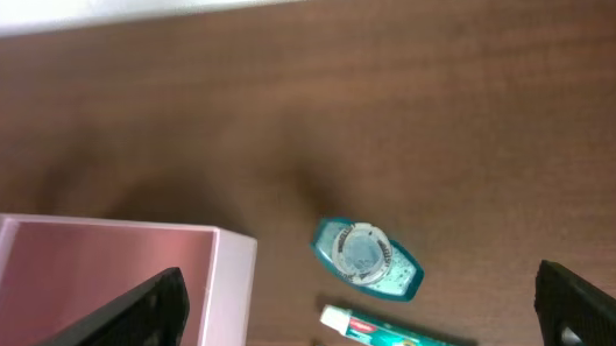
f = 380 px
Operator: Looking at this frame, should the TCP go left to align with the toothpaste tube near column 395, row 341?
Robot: No.
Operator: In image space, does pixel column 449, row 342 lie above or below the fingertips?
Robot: Below.
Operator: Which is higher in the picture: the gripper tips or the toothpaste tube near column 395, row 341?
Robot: The gripper tips.
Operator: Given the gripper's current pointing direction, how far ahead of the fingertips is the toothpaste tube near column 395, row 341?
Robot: 6 in.
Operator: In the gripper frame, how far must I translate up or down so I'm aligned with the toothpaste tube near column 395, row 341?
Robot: Down: 8 in.
